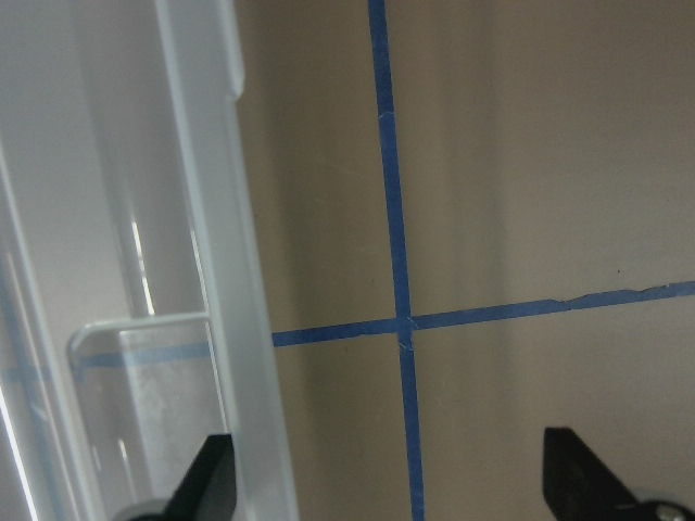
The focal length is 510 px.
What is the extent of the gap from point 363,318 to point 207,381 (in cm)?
11.1

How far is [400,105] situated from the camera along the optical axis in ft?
1.019

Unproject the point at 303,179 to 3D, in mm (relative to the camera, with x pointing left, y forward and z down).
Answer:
(29, 315, -50)

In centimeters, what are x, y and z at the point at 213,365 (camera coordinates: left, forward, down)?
(9.0, 33.3, 6.9)

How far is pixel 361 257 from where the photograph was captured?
1.075 ft

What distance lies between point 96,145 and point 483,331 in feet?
0.895

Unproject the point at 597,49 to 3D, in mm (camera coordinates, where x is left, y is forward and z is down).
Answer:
(-154, 313, -132)

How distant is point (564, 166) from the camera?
1.072 feet

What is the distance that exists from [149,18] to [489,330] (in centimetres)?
28.6

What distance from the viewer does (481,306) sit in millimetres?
341

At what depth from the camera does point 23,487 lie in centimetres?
33.8

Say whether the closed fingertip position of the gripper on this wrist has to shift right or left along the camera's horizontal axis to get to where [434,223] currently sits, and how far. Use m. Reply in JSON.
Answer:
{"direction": "right", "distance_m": 0.043}

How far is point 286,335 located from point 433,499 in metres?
0.166

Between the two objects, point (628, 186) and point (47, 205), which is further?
point (628, 186)

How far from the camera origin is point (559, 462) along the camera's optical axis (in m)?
0.135

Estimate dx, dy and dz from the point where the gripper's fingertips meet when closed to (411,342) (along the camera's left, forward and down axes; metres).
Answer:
(-0.030, 0.182, -0.002)

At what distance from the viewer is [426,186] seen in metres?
0.322

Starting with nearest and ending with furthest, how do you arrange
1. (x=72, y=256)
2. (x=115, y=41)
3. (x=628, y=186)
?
(x=115, y=41)
(x=72, y=256)
(x=628, y=186)

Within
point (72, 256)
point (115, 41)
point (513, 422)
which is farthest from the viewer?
point (513, 422)

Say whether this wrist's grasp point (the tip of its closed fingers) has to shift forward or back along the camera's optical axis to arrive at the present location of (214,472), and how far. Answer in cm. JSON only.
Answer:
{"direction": "back", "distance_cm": 3.7}

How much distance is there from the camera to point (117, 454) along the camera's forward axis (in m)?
0.340

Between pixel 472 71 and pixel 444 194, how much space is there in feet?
0.252

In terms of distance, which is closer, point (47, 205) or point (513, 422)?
point (47, 205)

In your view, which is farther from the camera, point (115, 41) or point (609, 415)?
point (609, 415)

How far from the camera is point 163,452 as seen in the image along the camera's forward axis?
0.343 metres

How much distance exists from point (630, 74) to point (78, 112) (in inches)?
13.33

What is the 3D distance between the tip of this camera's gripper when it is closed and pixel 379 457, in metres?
0.214
